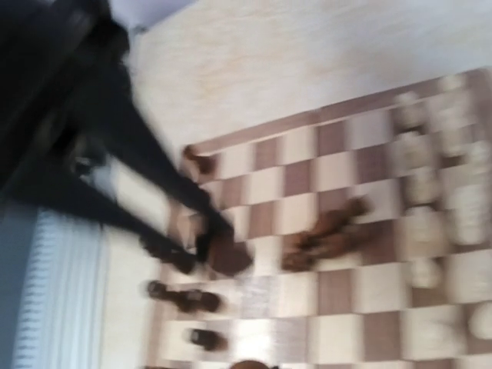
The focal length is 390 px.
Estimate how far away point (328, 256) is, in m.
0.250
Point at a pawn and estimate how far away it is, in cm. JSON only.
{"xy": [201, 337], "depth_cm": 25.6}
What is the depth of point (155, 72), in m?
0.549
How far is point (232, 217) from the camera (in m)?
0.319
